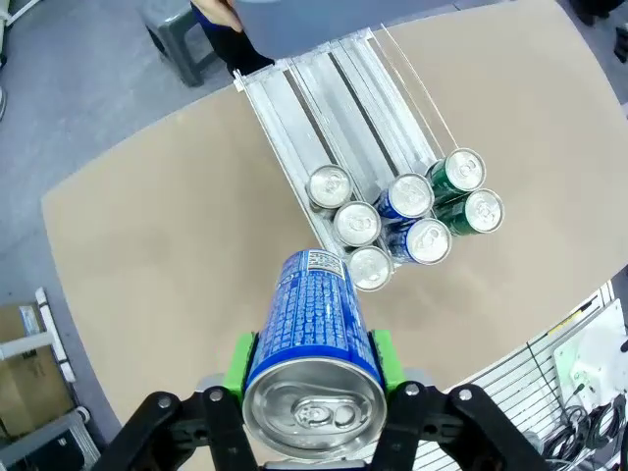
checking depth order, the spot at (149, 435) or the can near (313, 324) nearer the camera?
Pretty sure it's the spot at (149, 435).

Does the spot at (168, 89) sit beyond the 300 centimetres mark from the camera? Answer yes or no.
No

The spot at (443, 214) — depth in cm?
It's about 45.9 centimetres away.

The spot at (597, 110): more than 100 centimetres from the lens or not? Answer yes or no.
No

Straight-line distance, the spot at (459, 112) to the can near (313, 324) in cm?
Close to 52.3 centimetres.

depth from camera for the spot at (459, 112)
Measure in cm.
About 53.0 centimetres.

